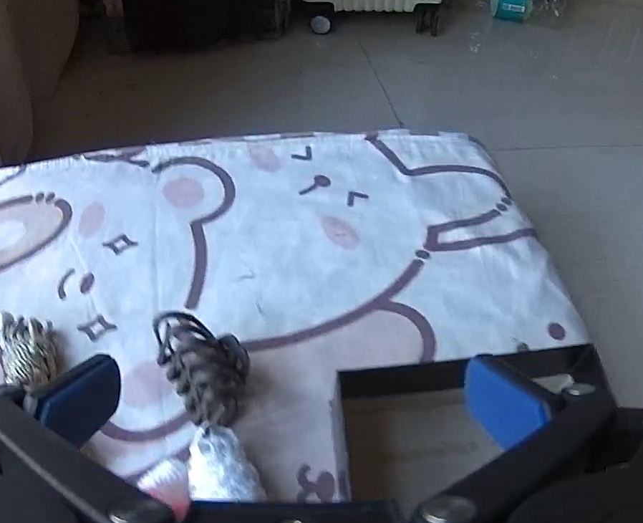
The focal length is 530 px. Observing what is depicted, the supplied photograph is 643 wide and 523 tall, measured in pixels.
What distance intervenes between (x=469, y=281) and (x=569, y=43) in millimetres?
1125

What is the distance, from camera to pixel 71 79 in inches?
42.36

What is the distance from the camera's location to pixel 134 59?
1132mm

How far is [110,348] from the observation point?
0.434 meters

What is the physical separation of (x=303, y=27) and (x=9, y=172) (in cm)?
87.3

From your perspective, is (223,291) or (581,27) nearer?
(223,291)

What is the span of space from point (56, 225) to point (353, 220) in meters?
0.322

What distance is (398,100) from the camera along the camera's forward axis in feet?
3.370

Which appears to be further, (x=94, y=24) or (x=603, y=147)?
(x=94, y=24)

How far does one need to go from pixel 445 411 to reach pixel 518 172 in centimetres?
61.0

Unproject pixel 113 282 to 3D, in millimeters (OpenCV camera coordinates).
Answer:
(-198, 22, 482)

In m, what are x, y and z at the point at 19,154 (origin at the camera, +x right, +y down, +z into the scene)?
(-0.501, -0.172, 0.770)

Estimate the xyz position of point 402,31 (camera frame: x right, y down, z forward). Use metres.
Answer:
(0.207, -0.570, 1.235)

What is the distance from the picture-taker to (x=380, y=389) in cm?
37.3

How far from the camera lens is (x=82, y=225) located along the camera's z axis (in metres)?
0.530

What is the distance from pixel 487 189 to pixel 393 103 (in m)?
0.496

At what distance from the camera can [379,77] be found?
1.087m

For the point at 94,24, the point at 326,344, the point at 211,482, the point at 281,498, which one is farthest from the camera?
the point at 94,24

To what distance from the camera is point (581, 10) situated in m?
1.441

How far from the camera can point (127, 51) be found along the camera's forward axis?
3.732 ft

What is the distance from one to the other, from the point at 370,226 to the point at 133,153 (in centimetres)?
29.7

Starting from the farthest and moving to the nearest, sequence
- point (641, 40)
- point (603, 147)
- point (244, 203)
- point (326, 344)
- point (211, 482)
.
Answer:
point (641, 40) → point (603, 147) → point (244, 203) → point (326, 344) → point (211, 482)

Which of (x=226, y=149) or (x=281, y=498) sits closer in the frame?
(x=281, y=498)
